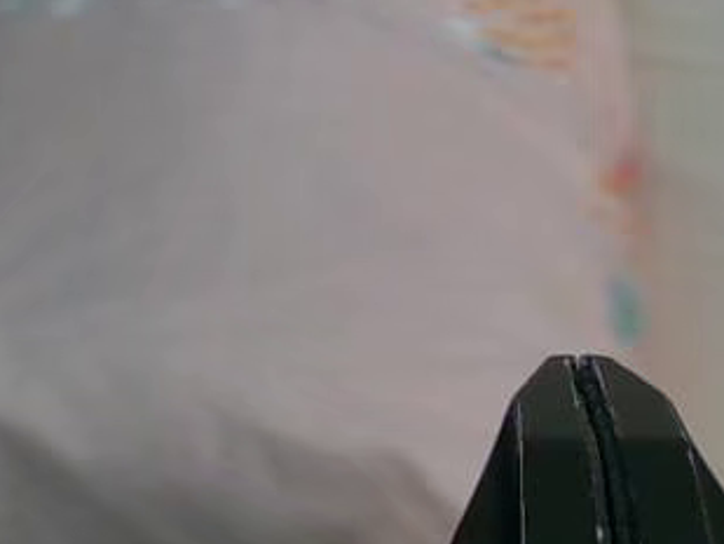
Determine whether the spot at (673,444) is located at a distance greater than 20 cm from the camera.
No.
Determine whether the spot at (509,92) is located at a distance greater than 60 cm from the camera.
No.
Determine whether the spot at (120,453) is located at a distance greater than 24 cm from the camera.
Yes.
